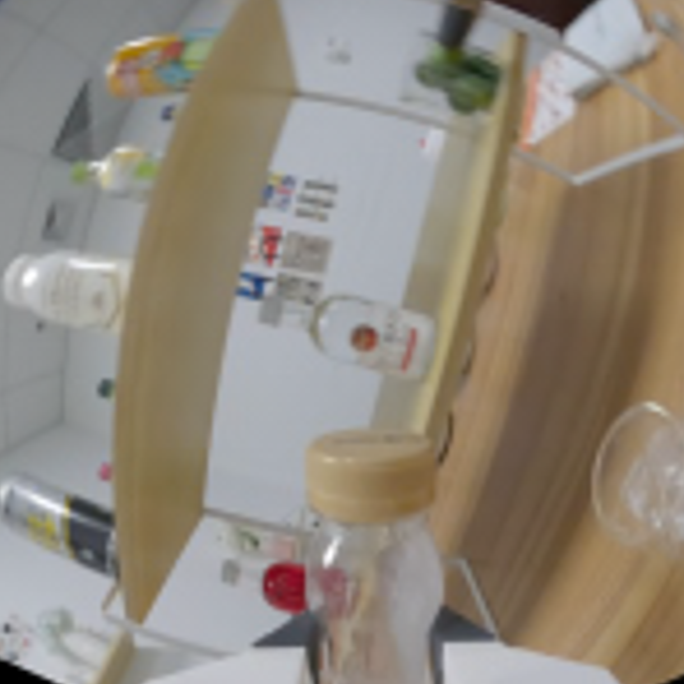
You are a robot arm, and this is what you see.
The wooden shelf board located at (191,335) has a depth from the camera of 0.290 metres.
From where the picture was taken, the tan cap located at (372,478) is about 0.084 metres away.
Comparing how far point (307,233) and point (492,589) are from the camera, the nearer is point (492,589).
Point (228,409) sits 2.095 metres from the camera.
